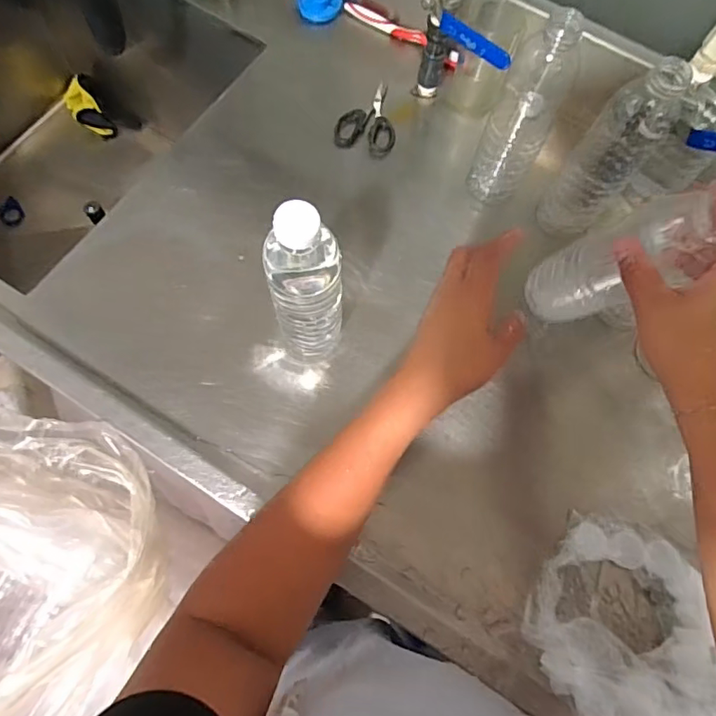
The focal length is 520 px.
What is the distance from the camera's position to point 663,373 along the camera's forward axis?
0.336 metres

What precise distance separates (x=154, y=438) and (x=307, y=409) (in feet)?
0.481

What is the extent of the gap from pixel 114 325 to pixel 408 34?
52.0 cm

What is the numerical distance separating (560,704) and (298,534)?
286mm

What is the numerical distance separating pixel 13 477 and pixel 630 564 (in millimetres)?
574

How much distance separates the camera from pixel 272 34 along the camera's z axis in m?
0.679

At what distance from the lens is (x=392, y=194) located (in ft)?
2.019

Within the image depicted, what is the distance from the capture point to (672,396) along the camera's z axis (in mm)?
334

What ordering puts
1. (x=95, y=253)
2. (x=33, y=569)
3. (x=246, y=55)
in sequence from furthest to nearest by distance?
(x=246, y=55), (x=95, y=253), (x=33, y=569)

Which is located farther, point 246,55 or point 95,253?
point 246,55

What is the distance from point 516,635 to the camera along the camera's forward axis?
45.8 centimetres

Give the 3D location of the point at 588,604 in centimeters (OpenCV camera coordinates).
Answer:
(20.7, 22.1, 46.7)

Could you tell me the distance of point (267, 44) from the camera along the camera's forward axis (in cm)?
67.2

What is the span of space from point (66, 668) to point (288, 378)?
0.309 m

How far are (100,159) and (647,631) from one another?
1.154 metres

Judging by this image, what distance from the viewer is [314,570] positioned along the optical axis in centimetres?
34.9

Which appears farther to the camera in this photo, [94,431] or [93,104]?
[93,104]

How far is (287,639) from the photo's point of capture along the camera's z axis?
0.339 m

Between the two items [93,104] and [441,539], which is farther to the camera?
[93,104]

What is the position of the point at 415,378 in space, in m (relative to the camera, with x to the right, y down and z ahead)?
(0.040, 0.014, 0.362)

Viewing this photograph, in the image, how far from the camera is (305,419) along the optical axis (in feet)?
1.704

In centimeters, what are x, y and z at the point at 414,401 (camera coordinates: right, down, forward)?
(3.9, 3.0, 35.7)

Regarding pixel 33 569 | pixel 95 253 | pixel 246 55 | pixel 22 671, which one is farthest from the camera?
pixel 246 55
